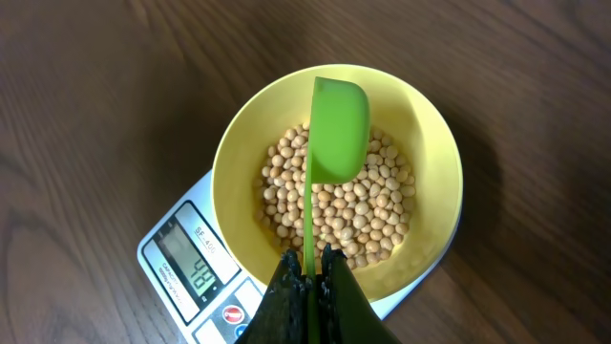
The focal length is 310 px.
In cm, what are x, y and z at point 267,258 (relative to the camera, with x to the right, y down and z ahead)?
(-1.8, 4.6, 16.2)

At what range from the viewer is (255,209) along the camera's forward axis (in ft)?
0.591

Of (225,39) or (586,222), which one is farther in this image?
(225,39)

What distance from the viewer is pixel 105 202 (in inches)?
10.52

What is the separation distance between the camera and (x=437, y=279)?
0.649 ft

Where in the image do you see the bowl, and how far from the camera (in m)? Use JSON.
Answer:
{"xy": [430, 134], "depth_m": 0.147}

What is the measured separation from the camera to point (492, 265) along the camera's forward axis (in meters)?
0.194

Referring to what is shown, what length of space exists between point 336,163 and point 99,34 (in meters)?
0.347

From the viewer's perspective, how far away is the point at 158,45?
313mm

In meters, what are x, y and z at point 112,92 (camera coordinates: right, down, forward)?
(-0.189, -0.078, 0.306)

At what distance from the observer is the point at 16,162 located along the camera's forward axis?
301mm

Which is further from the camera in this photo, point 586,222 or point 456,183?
point 586,222

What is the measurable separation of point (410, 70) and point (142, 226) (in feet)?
0.825

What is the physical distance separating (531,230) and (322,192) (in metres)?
0.139

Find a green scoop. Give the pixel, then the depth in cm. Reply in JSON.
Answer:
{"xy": [339, 128], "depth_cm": 12.7}

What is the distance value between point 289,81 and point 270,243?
0.090 meters

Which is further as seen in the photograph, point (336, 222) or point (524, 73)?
point (524, 73)

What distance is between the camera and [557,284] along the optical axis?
18.5 cm

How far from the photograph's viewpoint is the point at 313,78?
168 millimetres
